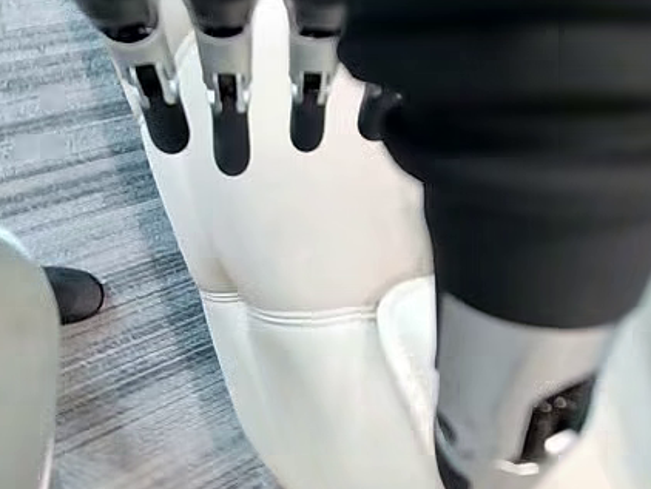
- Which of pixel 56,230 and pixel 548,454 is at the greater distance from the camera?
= pixel 56,230
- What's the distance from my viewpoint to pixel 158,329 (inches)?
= 23.1
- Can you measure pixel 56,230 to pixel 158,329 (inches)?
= 6.8
